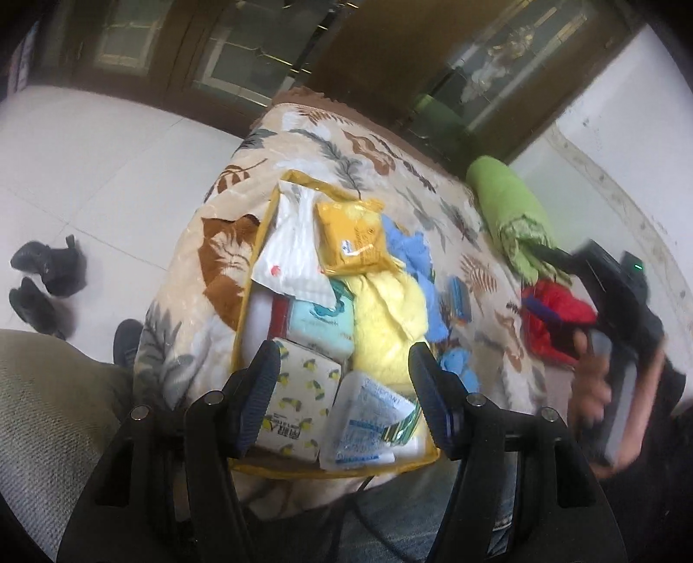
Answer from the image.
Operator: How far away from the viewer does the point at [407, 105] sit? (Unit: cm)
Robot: 90.9cm
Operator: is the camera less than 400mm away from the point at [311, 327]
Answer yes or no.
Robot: Yes
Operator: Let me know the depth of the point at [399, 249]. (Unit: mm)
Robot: 280mm
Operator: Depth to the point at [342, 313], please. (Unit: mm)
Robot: 216mm
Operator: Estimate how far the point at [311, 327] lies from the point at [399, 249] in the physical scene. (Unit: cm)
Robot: 14.0cm
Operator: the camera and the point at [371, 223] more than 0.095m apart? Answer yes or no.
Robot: Yes
